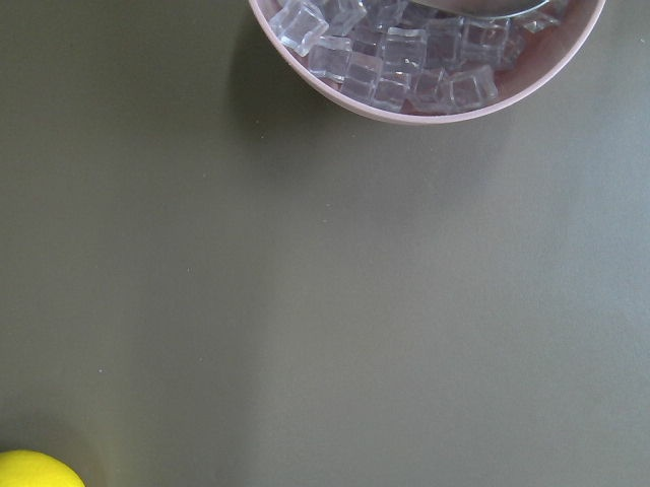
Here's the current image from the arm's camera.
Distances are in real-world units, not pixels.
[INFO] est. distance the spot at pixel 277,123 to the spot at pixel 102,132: 12.5cm
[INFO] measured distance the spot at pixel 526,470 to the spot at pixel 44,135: 42.8cm
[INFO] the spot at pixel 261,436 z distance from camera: 34.4cm
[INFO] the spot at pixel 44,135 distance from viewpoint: 33.2cm
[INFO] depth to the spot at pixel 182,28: 33.3cm
